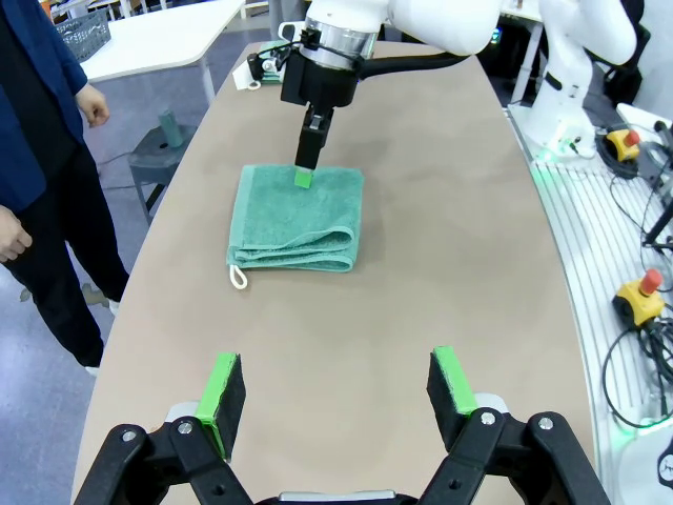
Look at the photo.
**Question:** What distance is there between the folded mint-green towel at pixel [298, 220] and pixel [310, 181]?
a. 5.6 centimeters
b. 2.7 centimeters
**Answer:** a.

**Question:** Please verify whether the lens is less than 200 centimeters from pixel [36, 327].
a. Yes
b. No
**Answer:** a.

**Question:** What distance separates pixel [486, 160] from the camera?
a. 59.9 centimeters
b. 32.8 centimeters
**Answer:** a.

